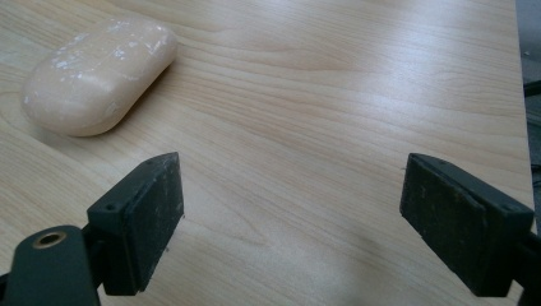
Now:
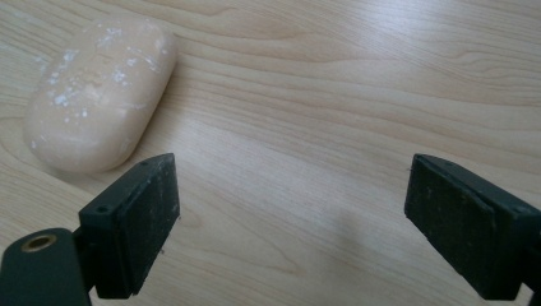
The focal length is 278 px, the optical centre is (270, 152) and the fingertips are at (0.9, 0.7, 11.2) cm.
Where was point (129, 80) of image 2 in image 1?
[127, 57]
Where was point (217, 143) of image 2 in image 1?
[202, 125]
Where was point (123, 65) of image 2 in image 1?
[124, 46]
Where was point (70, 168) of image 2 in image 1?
[54, 123]
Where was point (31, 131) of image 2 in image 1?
[27, 89]
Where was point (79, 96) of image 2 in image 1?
[79, 63]
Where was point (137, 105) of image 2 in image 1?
[130, 76]
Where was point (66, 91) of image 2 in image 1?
[69, 59]
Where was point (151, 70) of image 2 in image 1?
[149, 53]
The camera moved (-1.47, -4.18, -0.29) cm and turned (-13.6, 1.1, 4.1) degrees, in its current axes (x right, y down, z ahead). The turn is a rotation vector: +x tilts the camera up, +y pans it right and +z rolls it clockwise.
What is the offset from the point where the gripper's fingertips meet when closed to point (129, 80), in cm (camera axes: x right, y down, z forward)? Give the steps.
Same point in image 1: (127, 57)
Lens distortion: small
Without the rotation = (127, 57) rotated by (13.6, -1.1, -4.1) degrees = (93, -14)
Disparity in y = -14 - 80 = -94 px
Pixels from centre = -14 - 152 = -166 px
Depth = (focal length * move down - pixels from centre * move ahead) / disparity = (278 * (-4.18) - (-166) * (-0.29)) / (-94) = (-1162.04 - 48.14) / (-94) = -1210.18 / (-94) = 12.9 cm
Right of the camera = (x - centre x) * depth / focal length = (129 - 270) * 12.9 / 278 = -6.5 cm
Down from the camera = (y - centre y) * depth / focal length = (80 - 152) * 12.9 / 278 = -3.3 cm
Offset = (right, down, depth) - fingertips = (-6.5, -3.3, 12.9) - (0.9, 0.7, 11.2) = (-7.4, -4.0, 1.7) cm
Would the fingertips close on that exact spot? no
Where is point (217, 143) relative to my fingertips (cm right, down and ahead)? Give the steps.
Same point in image 1: (202, 125)
Lens distortion: small
Without the rotation = (202, 125) rotated by (13.6, -1.1, -4.1) degrees = (188, 61)
Disparity in y = 61 - 143 = -82 px
Pixels from centre = 61 - 152 = -91 px
Depth = (focal length * move down - pixels from centre * move ahead) / disparity = (278 * (-4.18) - (-91) * (-0.29)) / (-82) = (-1162.04 - 26.39) / (-82) = -1188.43 / (-82) = 14.5 cm
Right of the camera = (x - centre x) * depth / focal length = (217 - 270) * 14.5 / 278 = -2.8 cm
Down from the camera = (y - centre y) * depth / focal length = (143 - 152) * 14.5 / 278 = -0.5 cm
Offset = (right, down, depth) - fingertips = (-2.8, -0.5, 14.5) - (0.9, 0.7, 11.2) = (-3.7, -1.2, 3.3) cm
Would the fingertips close on that exact spot? no
